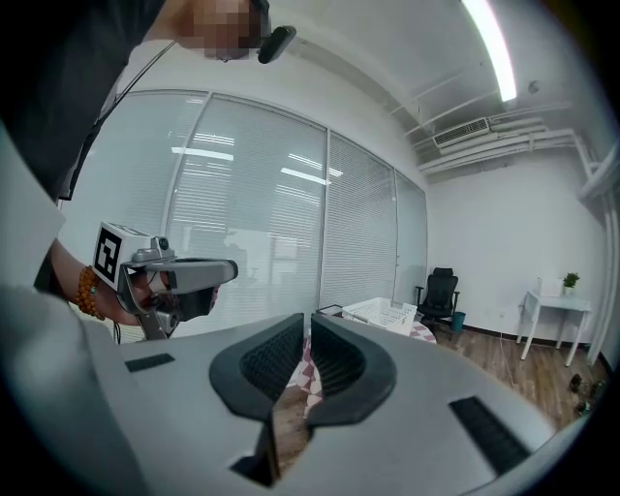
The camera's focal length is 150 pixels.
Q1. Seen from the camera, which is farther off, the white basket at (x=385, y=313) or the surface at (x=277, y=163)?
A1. surface at (x=277, y=163)

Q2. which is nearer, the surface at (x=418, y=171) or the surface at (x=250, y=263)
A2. surface at (x=250, y=263)

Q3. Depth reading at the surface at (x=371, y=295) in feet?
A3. 4.7

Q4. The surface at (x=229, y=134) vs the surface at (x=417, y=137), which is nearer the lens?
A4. surface at (x=229, y=134)

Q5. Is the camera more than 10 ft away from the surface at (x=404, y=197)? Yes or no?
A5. No

